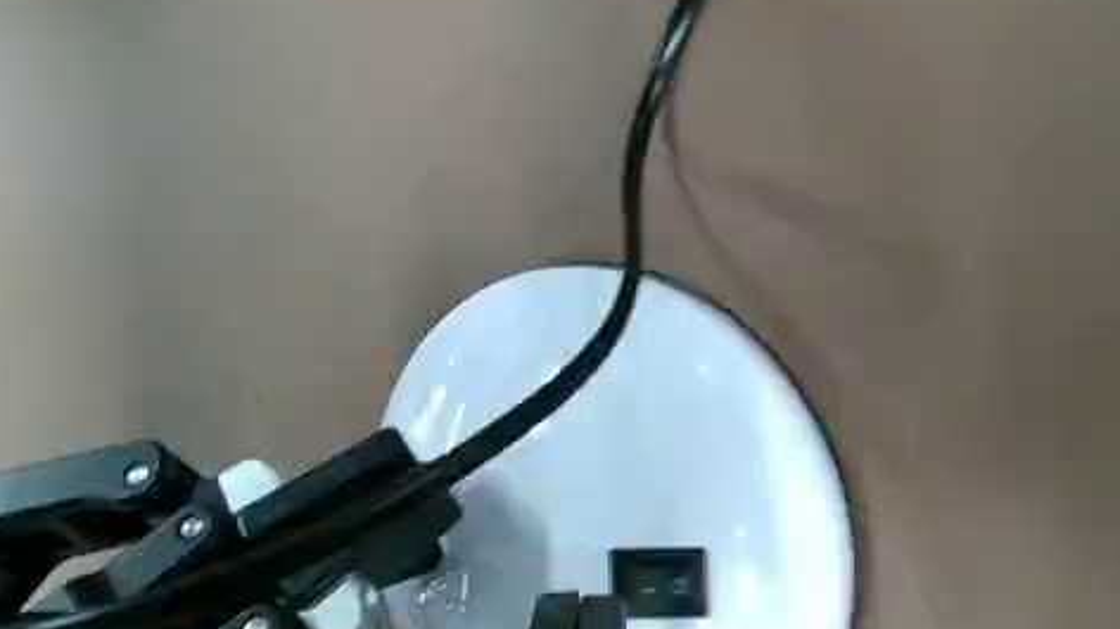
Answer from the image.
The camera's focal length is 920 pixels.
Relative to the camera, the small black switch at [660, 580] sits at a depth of 8.3 inches.
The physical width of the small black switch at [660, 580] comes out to 0.6 inches.
